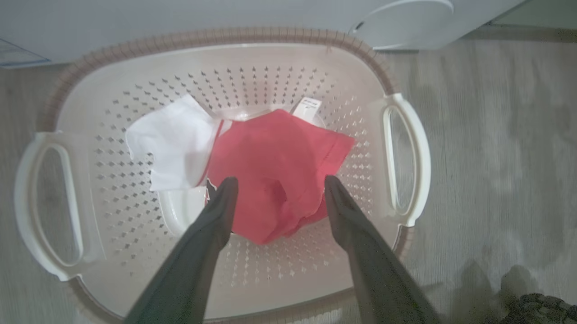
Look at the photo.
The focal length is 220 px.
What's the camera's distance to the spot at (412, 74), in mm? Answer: 386 mm
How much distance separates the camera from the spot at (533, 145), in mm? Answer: 453 mm
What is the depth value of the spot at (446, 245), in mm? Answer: 425 mm
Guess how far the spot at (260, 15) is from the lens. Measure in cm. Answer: 19.0 cm
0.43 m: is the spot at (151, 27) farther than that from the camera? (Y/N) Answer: N
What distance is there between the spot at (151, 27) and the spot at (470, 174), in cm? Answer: 55.2 cm
